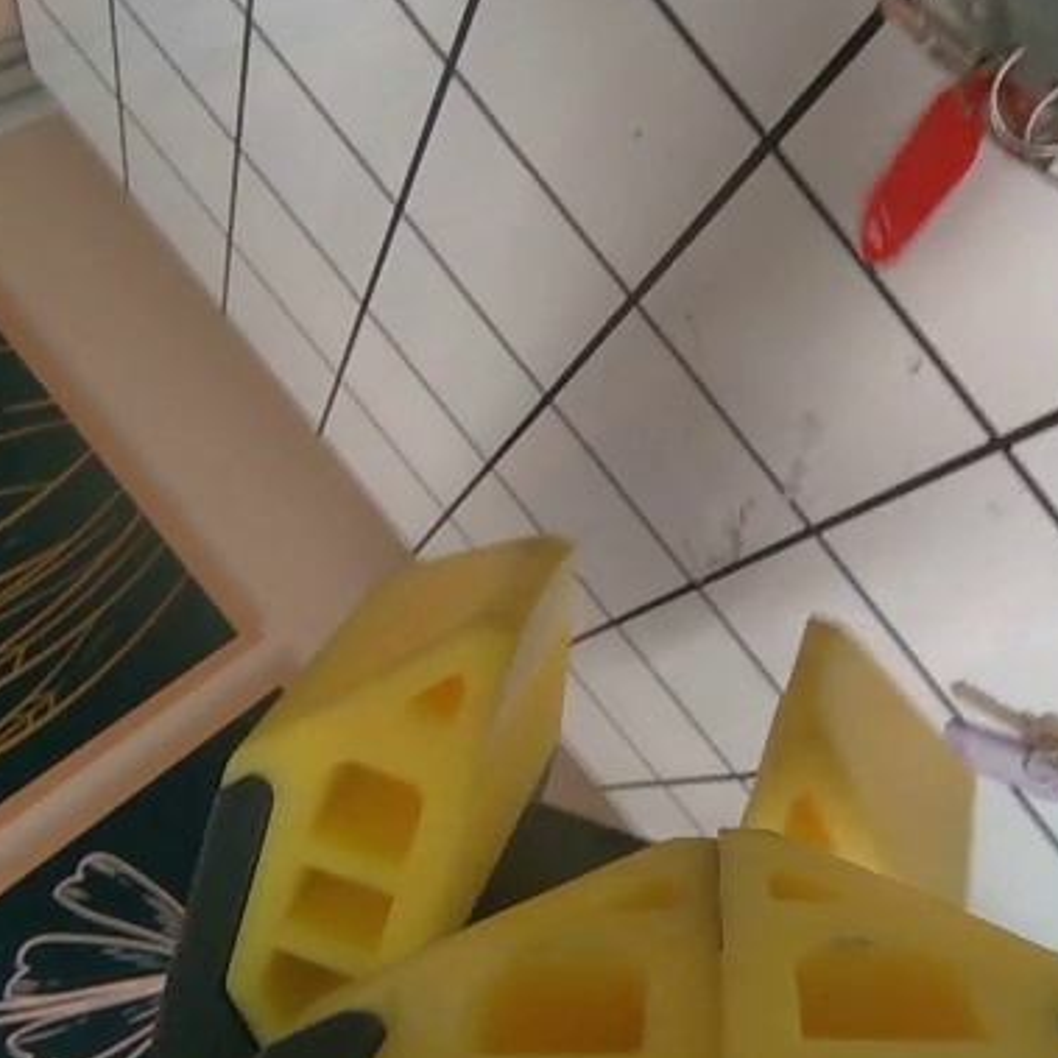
1. With focus locked on the red tag near (939, 149), does the pale lilac tag near (995, 757) sit in front of the focus or behind the focus?
behind the focus
2. A puck slides from the red tag near (939, 149) horizontally toward the right border of the image. Will it go over the image's central vertical line?
no
